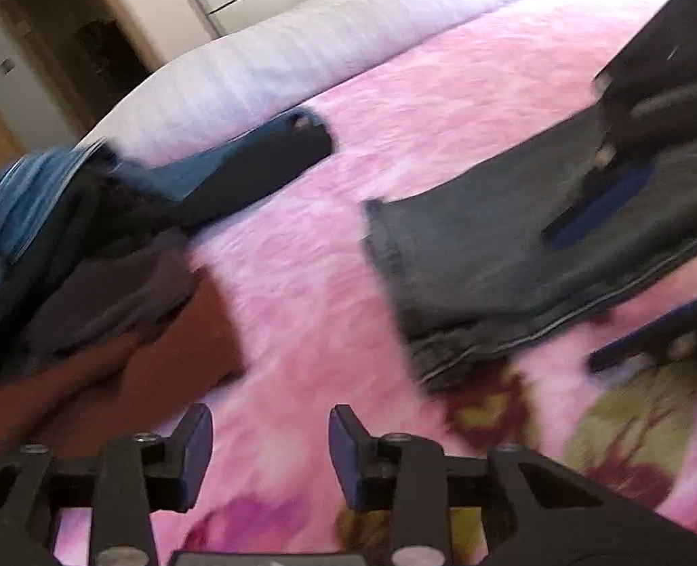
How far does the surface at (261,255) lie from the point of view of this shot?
40.3 centimeters
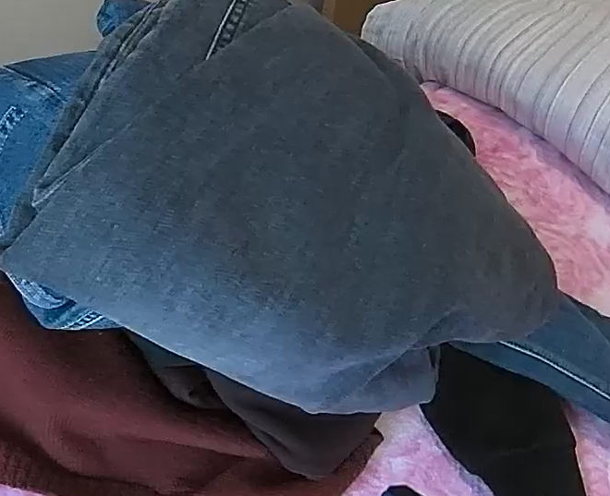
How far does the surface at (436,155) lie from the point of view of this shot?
37.2 centimeters
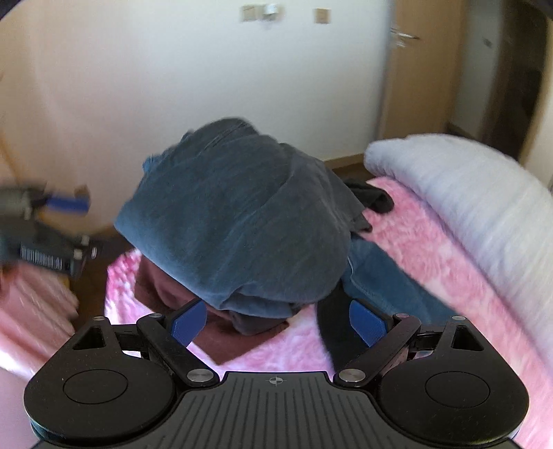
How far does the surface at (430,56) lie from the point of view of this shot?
141.4 centimeters
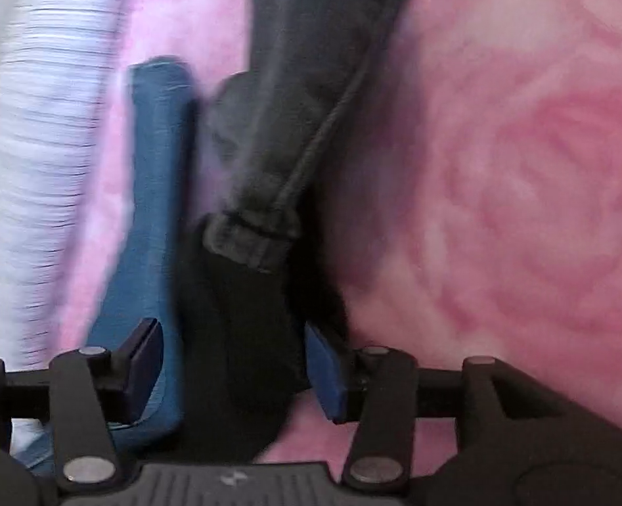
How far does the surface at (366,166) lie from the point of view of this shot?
17.5 centimeters
